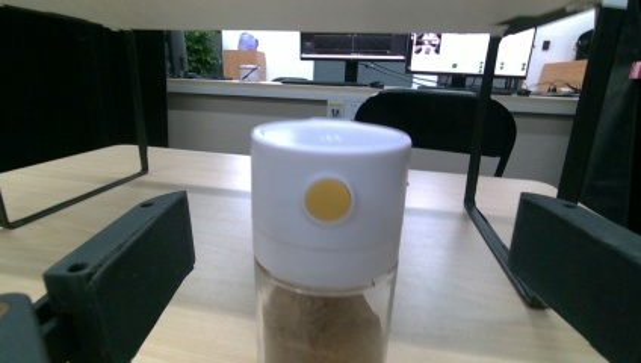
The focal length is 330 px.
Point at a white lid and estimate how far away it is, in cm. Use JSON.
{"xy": [328, 162], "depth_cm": 9.8}
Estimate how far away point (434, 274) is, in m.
0.27
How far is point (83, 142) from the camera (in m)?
1.50
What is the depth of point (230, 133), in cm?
171.5
